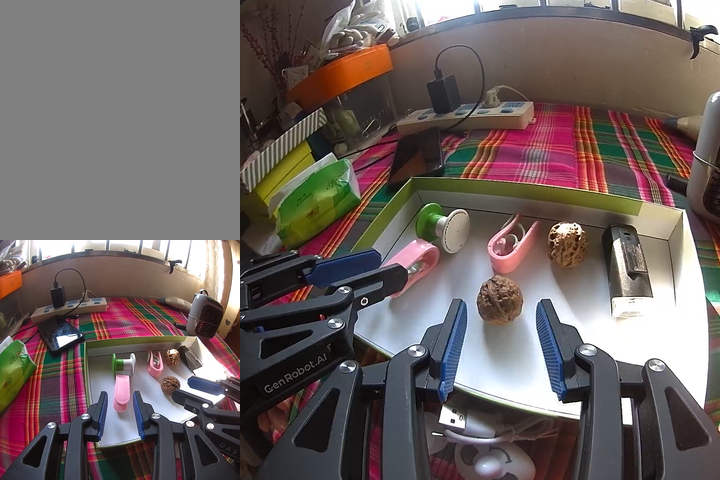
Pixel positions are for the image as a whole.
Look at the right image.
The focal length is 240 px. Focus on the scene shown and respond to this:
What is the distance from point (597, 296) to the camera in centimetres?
14.0

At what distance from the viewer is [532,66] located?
0.376 metres

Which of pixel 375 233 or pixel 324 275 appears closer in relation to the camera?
pixel 324 275

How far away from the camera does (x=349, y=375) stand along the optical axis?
62 mm

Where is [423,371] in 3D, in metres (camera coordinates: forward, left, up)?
(0.072, 0.020, -0.046)

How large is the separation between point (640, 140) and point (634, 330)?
0.971 feet

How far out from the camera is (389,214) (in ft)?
0.653

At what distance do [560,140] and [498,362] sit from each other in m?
0.285

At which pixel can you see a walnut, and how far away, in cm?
(499,301), 13.0 cm

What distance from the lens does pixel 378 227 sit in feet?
0.617

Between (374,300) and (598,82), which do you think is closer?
(374,300)

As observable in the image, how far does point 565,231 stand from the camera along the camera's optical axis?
0.146 metres

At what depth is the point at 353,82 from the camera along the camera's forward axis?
13.84 inches

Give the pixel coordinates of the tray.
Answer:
(677, 234)

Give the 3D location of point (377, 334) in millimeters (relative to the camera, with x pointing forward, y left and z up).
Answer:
(153, 77, -69)

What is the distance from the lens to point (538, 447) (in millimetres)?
89

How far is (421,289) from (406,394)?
11.8 cm

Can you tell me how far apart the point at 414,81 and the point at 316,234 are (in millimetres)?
433

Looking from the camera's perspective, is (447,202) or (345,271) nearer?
(345,271)
